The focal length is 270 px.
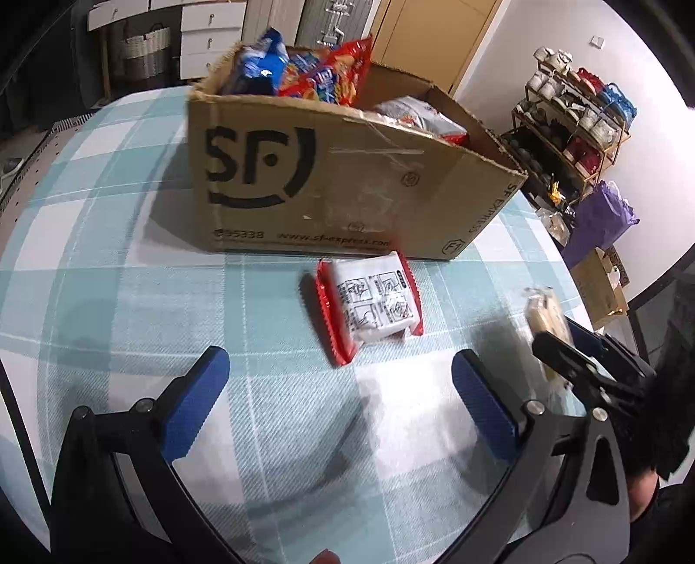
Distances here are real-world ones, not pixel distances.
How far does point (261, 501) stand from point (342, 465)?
55mm

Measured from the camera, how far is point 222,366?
0.101 m

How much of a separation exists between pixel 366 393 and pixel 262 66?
0.783 feet

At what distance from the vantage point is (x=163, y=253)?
0.171 meters

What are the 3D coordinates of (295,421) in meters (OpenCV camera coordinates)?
(-0.027, 0.086, 0.142)

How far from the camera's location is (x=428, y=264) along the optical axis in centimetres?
23.7

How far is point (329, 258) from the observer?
21.1 cm

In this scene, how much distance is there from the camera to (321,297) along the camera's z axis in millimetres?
182

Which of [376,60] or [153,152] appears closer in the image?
[153,152]

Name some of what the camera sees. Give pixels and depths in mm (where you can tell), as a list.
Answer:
- pale bag (417, 115)
- cardboard box (347, 182)
- red bag (334, 74)
- blue bag (256, 64): 140 mm
- red-and-white snack packet (369, 307)

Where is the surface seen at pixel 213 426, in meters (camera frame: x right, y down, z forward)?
(-0.074, 0.087, 0.125)

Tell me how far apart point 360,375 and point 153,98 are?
1.616 ft

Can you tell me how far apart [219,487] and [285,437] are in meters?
0.054

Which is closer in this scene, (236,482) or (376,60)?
(236,482)

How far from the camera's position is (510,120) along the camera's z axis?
157.8 centimetres

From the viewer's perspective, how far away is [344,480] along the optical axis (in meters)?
0.128

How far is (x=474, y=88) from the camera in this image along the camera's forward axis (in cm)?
181.8

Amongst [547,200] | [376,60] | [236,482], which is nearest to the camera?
[236,482]
